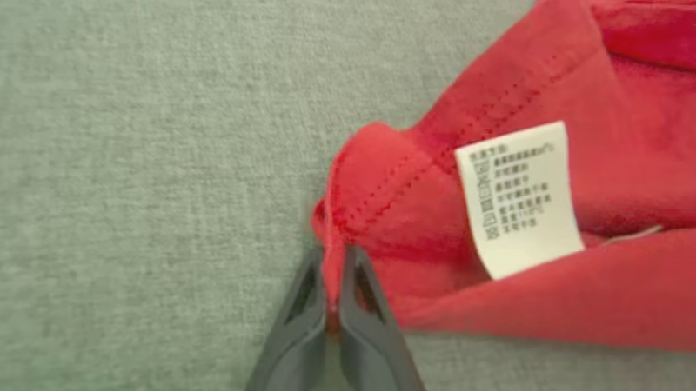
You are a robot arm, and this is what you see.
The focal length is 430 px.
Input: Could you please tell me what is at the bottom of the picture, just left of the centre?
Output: It is a pair of dark grey gripper fingers.
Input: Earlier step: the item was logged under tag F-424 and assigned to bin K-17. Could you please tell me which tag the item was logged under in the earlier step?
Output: Tag F-424
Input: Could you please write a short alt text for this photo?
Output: A gripper pinches the edge of a piece of red fabric lying on a grey-green surface.
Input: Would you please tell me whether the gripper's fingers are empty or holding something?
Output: They are holding an edge of the red fabric.
Input: For the spot at pixel (339, 174) and the spot at pixel (391, 11), whose distance to the camera is larger?
Output: The spot at pixel (391, 11)
Input: Compare the white care label at (518, 199) with the garment at (639, 177): which one is closer to the camera?
Output: The white care label
Input: please estimate depth for the spot at pixel (258, 18)
Output: Approx. 13.2 centimeters
